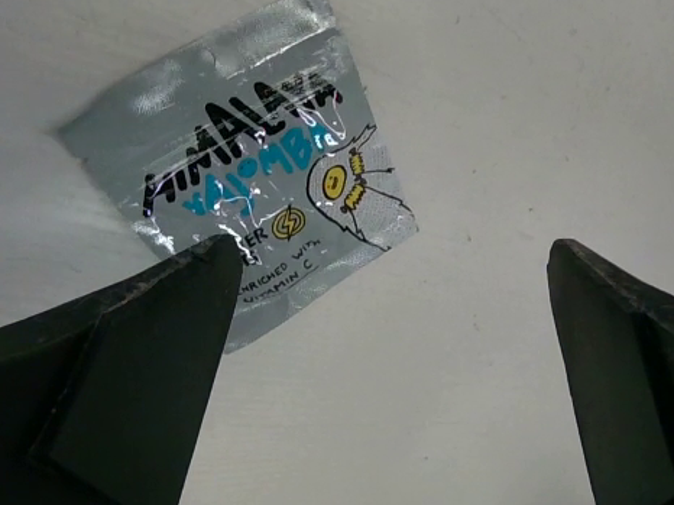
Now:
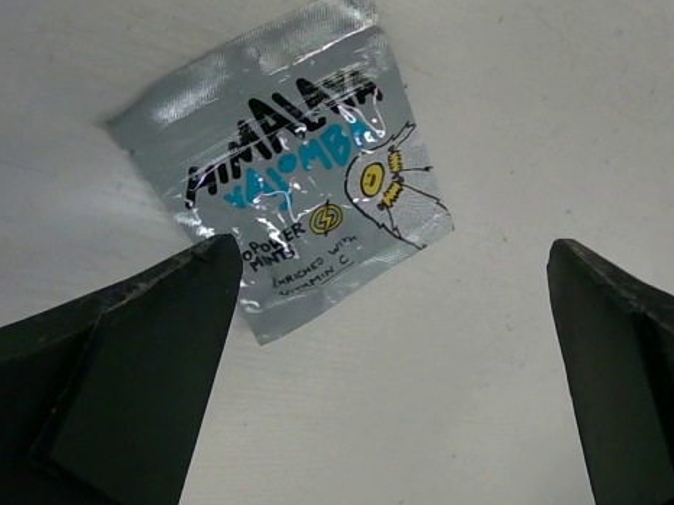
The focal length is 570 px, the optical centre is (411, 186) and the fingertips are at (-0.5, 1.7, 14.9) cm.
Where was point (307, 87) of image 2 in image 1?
[265, 91]
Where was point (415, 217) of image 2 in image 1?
[379, 219]
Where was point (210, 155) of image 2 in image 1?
[167, 162]
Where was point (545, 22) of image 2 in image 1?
[502, 22]
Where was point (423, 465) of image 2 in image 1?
[395, 469]
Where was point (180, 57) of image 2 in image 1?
[132, 62]
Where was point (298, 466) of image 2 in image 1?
[269, 476]
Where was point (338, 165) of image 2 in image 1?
[299, 169]
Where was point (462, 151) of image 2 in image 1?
[423, 151]
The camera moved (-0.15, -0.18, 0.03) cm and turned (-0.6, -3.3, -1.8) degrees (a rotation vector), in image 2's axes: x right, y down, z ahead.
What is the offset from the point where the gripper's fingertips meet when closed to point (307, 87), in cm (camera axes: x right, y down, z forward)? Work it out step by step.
Same point in image 1: (265, 91)
Lens distortion: small
With the camera's turn undone = (265, 91) rotated by (0.6, 3.3, 1.8) degrees = (302, 82)
Disparity in x = 302 - 307 = -5 px, too small to triangulate
Depth ≈ 19.0 cm
Right of the camera = (x - centre x) * depth / focal length = (307 - 411) * 19.0 / 570 = -3.5 cm
Down from the camera = (y - centre y) * depth / focal length = (87 - 186) * 19.0 / 570 = -3.3 cm
From the fingertips = (right, down, depth) - fingertips = (-3.5, -3.3, 19.0) - (-0.5, 1.7, 14.9) = (-3.0, -5.0, 4.1) cm
Between the fingers? no
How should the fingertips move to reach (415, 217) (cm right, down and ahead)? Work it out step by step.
Same point in image 1: (379, 219)
Lens distortion: small
With the camera's turn undone = (379, 219) rotated by (0.6, 3.3, 1.8) degrees = (411, 212)
Disparity in y = 212 - 217 = -5 px, too small to triangulate
Depth ≈ 23.4 cm
Right of the camera = (x - centre x) * depth / focal length = (415 - 411) * 23.4 / 570 = 0.2 cm
Down from the camera = (y - centre y) * depth / focal length = (217 - 186) * 23.4 / 570 = 1.3 cm
From the fingertips = (right, down, depth) - fingertips = (0.2, 1.3, 23.4) - (-0.5, 1.7, 14.9) = (0.7, -0.4, 8.5) cm
Between the fingers? no
